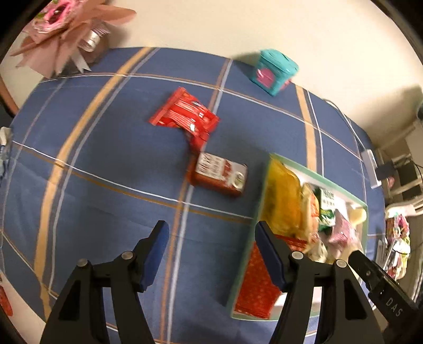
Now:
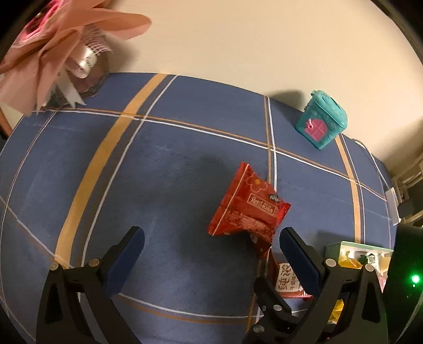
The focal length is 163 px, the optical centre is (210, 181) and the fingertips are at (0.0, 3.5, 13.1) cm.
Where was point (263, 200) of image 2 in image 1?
[188, 104]
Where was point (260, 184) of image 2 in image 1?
[188, 97]
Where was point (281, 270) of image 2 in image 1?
[202, 156]
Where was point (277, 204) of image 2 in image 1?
[198, 107]
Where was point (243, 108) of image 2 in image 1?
[205, 66]
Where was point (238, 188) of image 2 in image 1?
[173, 99]
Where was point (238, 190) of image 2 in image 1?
[174, 101]
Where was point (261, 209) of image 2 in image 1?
[187, 109]
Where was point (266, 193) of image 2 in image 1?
[191, 101]
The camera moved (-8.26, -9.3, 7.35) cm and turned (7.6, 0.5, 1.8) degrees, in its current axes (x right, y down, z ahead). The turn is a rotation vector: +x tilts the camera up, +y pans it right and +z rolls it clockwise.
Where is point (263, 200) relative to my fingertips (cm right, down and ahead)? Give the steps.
Same point in image 1: (188, 104)
Lens distortion: too large to triangulate
Estimated depth ≈ 14.1 cm
Right of the camera ≈ 4.8 cm
Down from the camera ≈ 1.7 cm
From the fingertips = (right, down, depth) − fingertips = (4.8, 1.7, 14.1) − (0.0, 3.5, 13.1) = (4.8, -1.8, 1.0) cm
Between the fingers? maybe
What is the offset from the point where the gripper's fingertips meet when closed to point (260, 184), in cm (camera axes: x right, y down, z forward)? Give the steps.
Same point in image 1: (188, 97)
Lens distortion: too large to triangulate
Estimated depth ≈ 14.6 cm
Right of the camera = (x − centre x) × depth ÷ focal length = (260 − 210) × 14.6 ÷ 163 = 4.5 cm
Down from the camera = (y − centre y) × depth ÷ focal length = (184 − 181) × 14.6 ÷ 163 = 0.3 cm
From the fingertips = (right, down, depth) − fingertips = (4.5, 0.3, 14.6) − (0.0, 3.5, 13.1) = (4.5, -3.2, 1.5) cm
Between the fingers? no
